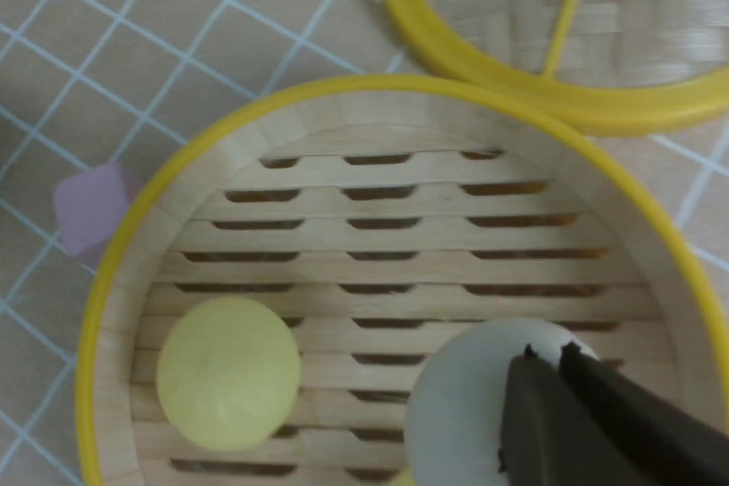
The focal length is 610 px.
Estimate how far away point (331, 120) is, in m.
0.247
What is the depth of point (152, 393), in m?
0.238
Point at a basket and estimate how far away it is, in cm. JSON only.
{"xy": [388, 203], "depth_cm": 24.6}
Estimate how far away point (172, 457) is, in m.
0.232
